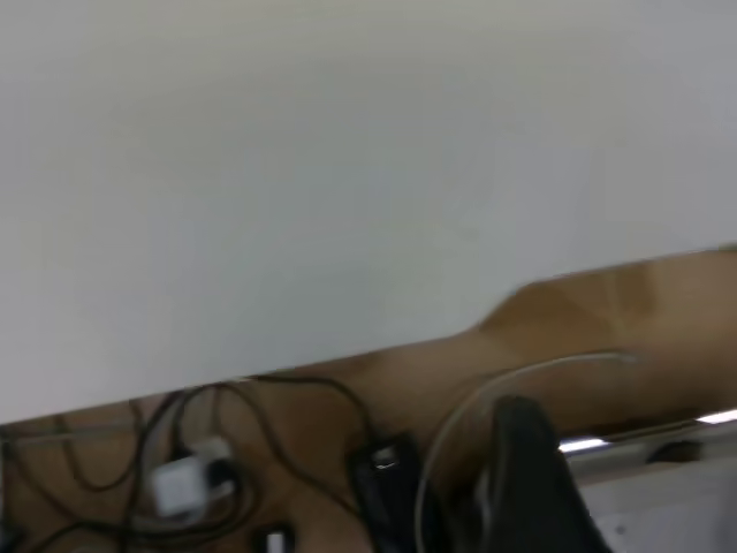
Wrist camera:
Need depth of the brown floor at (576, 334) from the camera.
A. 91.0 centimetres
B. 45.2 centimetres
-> A
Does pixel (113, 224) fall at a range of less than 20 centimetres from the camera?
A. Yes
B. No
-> B
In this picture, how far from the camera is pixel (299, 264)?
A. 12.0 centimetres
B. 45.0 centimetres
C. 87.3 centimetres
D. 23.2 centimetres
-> B
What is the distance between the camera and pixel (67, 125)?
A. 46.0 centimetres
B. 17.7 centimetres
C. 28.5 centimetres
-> A
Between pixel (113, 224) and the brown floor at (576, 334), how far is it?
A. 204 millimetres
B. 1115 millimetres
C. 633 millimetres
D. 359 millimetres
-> C
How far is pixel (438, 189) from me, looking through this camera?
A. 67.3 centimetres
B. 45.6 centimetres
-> B
